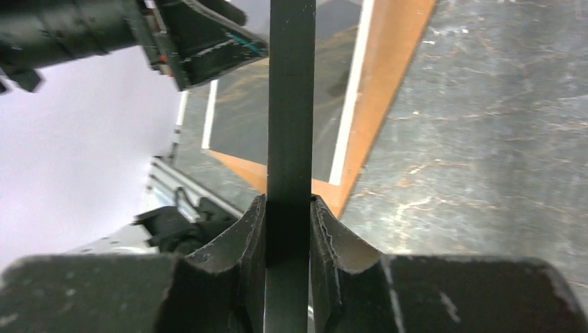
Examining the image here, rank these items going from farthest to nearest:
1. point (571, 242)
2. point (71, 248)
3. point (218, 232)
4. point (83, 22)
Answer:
point (71, 248) > point (218, 232) > point (571, 242) > point (83, 22)

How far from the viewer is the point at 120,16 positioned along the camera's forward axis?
0.752 feet

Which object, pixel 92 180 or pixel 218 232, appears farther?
pixel 92 180

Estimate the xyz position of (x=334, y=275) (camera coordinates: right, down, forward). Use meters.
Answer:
(0.009, 0.024, 0.067)

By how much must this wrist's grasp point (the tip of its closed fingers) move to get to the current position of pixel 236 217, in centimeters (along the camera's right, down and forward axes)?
(-9.1, 6.6, 35.1)

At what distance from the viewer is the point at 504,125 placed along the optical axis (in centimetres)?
27.5

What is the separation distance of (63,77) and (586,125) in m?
0.716

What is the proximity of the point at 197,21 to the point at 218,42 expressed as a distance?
22 millimetres

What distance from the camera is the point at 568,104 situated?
0.248 metres

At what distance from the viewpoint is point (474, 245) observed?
288 mm

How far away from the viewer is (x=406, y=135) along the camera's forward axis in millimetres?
332

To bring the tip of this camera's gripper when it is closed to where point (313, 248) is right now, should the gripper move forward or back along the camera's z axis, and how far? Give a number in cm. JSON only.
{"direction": "back", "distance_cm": 2.8}

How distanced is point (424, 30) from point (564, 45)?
0.120 metres

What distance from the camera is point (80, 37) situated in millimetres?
228

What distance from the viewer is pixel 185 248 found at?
0.399 m

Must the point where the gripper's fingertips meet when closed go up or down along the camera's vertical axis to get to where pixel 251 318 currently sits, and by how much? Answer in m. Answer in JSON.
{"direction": "down", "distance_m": 0.026}

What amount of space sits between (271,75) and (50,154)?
611mm

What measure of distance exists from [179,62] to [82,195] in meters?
0.535

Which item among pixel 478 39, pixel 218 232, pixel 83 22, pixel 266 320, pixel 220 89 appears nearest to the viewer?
pixel 266 320

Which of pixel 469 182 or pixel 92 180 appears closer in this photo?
pixel 469 182

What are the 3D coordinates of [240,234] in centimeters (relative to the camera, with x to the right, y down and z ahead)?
(-1.6, 2.1, 9.3)

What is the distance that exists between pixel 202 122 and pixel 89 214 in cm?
32.2

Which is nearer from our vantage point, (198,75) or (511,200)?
(198,75)

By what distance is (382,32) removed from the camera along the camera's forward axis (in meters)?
0.349

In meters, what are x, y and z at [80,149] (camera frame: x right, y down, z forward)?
(-0.416, -0.036, 0.582)

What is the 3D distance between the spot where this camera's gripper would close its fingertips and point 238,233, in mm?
57

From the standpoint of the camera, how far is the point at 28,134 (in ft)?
1.695
